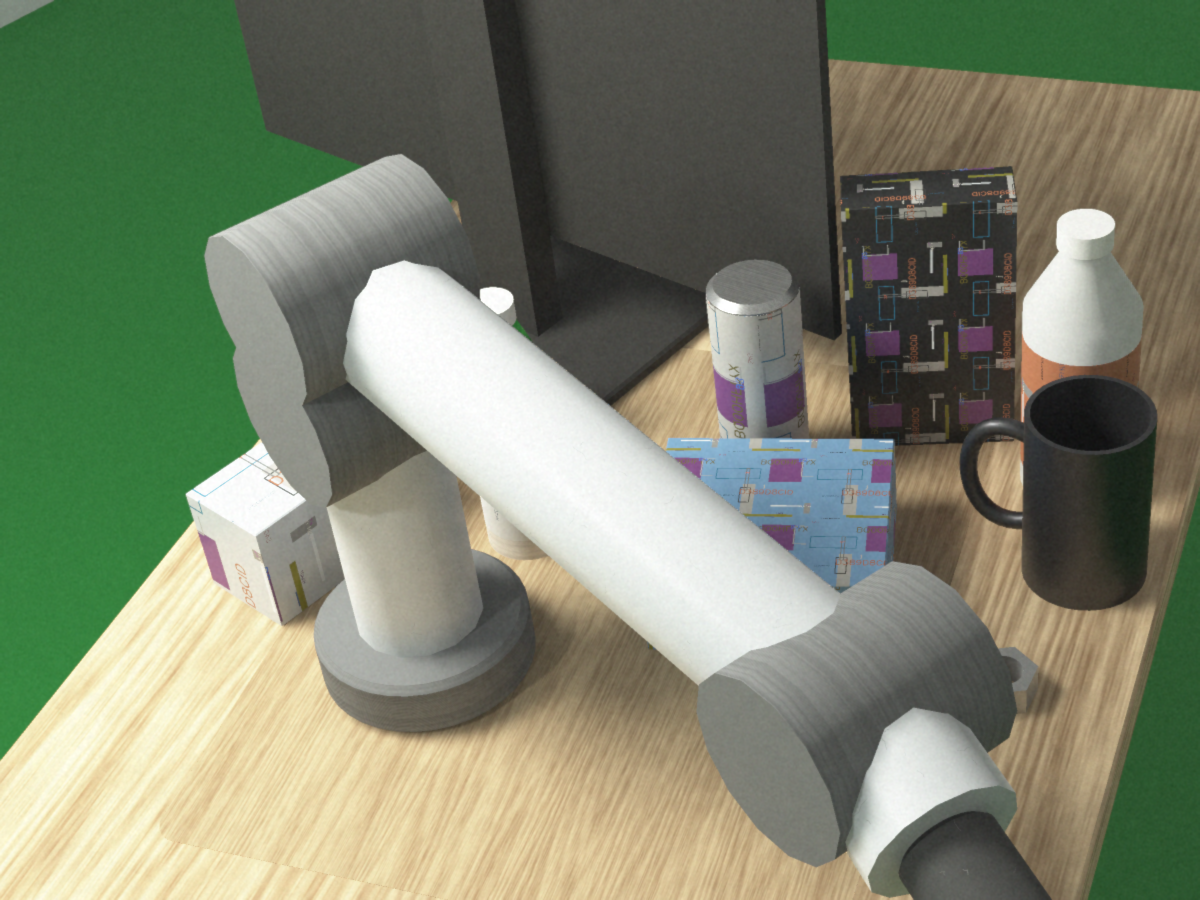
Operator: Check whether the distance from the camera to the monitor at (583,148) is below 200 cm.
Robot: yes
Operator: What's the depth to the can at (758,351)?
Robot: Maybe 115.5 cm.
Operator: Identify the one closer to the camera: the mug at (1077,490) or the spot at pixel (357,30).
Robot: The mug at (1077,490) is nearer the lens.
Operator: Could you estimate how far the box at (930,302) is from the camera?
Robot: Roughly 117.2 cm.
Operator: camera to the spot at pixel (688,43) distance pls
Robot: It's roughly 115.0 cm from the lens.
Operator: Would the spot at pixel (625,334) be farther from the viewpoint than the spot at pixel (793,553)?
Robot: yes
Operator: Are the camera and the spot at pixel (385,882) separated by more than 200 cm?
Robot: no
